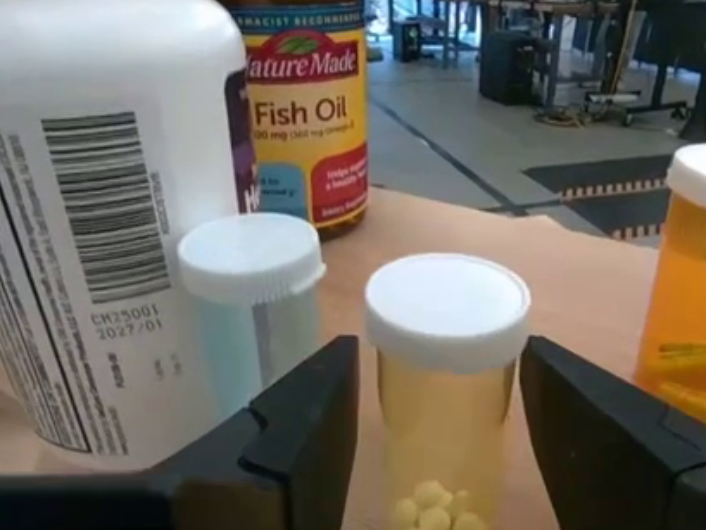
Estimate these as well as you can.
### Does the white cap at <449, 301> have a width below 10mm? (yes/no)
No

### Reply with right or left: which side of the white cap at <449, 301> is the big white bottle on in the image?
Left

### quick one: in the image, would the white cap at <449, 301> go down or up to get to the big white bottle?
Up

